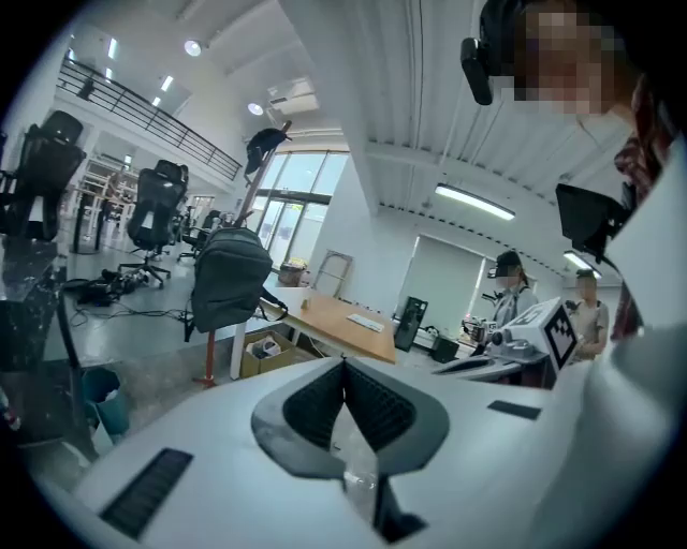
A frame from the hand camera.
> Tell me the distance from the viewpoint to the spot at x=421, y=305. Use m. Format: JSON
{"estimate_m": 3.05}
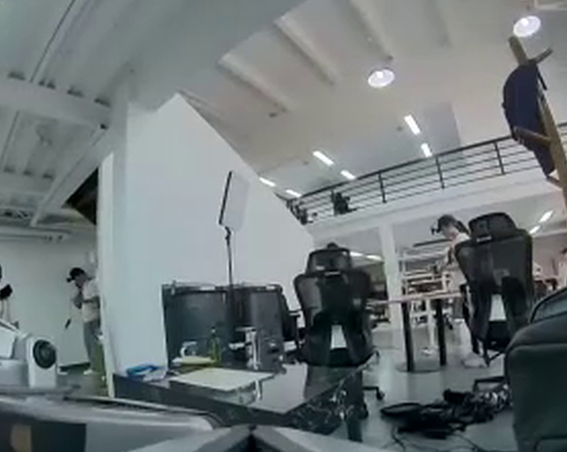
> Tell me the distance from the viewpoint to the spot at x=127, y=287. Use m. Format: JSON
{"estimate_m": 1.87}
